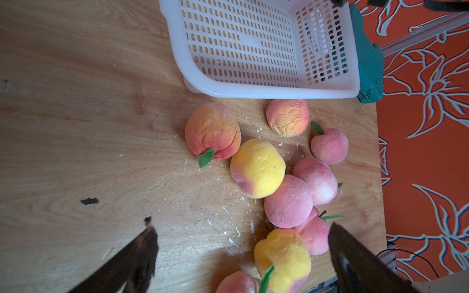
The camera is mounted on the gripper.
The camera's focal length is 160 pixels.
Question: Which edge of the image, left or right, is the gripper closer to than the pink peach at (289, 204) is?
Answer: Left

Question: Suppose the pink peach at (289, 204) and the green leaf at (206, 157) swapped spots. In the image, which side of the pink peach at (289, 204) would the green leaf at (206, 157) then be on: right or left?
Answer: Right

Question: In a y-up frame laid over the photo, is the y component of the offset vector from the pink peach at (289, 204) toward the green leaf at (206, 157) positive or negative?
Answer: Positive

